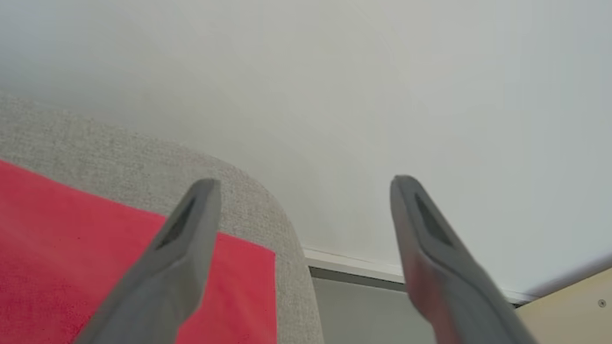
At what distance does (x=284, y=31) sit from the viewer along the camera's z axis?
0.32 m

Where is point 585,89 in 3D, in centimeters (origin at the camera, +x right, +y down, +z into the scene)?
(28.4, -8.4, 42.2)

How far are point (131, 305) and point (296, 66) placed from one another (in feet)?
0.94

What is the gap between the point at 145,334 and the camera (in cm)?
7.0

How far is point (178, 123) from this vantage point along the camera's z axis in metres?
0.37

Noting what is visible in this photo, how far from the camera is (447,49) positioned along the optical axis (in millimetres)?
349

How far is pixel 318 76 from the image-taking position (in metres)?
0.35

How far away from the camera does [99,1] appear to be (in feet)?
0.94

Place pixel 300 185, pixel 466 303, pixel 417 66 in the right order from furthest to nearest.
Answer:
pixel 300 185, pixel 417 66, pixel 466 303

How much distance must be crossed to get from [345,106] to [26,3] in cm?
24.1

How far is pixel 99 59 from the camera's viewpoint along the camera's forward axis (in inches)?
12.46

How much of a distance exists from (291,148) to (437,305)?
13.13 inches

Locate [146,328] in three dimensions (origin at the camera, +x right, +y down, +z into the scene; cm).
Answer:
(-2.6, 2.6, 7.1)

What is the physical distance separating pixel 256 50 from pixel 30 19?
152 millimetres

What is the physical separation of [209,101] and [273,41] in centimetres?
7.7

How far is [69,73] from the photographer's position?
321 mm

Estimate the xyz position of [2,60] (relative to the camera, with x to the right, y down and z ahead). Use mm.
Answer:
(-217, -80, 308)

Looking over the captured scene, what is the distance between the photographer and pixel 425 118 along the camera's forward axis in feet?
1.31

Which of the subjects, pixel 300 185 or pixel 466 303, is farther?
pixel 300 185

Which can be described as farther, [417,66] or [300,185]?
[300,185]

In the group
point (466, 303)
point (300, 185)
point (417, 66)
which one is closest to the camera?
point (466, 303)

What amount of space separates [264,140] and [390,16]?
6.09 inches
